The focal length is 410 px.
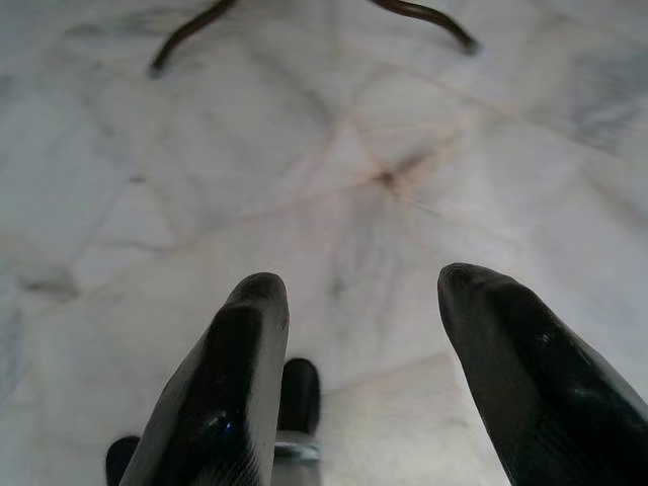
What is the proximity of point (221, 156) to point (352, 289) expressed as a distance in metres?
0.38

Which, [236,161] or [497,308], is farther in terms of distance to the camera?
[236,161]

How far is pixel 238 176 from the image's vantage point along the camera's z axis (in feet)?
2.66

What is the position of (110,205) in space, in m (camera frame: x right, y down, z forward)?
(-0.431, -0.074, 0.820)

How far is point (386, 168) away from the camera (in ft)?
2.55

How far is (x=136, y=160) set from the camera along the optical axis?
2.731ft

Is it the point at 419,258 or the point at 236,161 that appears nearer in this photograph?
the point at 419,258

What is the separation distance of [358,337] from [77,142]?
2.288ft

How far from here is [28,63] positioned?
2.894 feet

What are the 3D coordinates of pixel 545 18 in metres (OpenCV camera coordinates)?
(0.462, -0.470, 0.856)

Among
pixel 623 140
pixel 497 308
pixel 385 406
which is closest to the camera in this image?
pixel 497 308

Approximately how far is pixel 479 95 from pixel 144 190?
702 mm

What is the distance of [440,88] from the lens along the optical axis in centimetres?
82.9

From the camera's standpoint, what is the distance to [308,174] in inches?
31.09

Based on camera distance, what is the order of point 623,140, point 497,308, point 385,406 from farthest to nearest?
1. point 623,140
2. point 385,406
3. point 497,308

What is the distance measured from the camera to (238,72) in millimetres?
859

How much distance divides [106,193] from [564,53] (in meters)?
0.98

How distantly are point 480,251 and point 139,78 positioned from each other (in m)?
0.77

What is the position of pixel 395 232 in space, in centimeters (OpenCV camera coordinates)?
(12.3, -1.6, 72.1)

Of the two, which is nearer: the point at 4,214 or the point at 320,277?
the point at 320,277

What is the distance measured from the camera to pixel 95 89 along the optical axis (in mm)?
862

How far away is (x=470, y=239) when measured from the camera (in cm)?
72.4

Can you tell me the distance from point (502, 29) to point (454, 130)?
0.850ft
